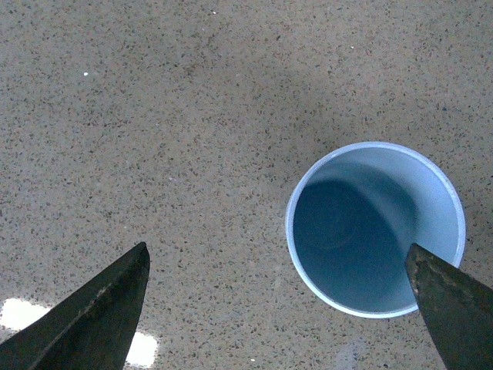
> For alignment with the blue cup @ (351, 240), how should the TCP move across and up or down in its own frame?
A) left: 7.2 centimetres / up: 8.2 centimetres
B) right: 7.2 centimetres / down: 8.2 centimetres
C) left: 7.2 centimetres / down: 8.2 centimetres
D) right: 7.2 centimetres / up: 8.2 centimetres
B
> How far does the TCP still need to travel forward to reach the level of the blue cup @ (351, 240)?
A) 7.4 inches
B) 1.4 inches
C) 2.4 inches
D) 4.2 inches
D
